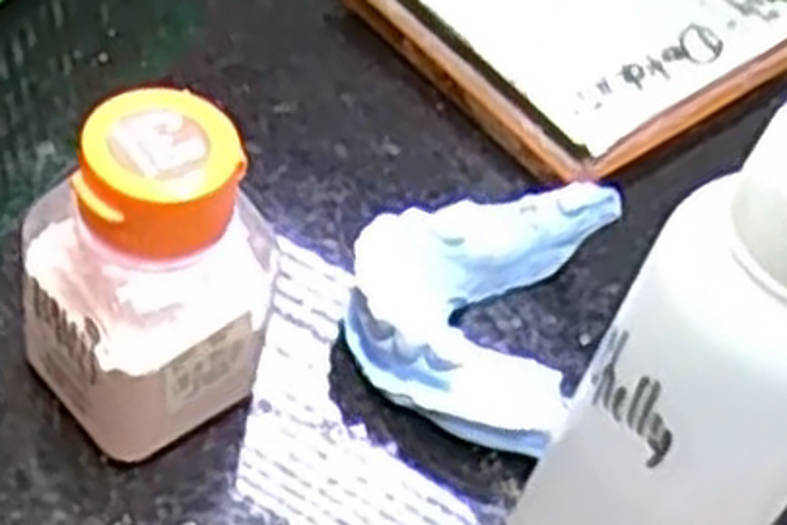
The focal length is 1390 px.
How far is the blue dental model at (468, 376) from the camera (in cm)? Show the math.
Edge pixels: (369, 223), (612, 223)
True size ≈ 5.5 cm
Apparent size = 612 - 369 = 243 px
Depth = focal length · true size / apparent size = 1390 · 5.5 / 243 = 31.5 cm
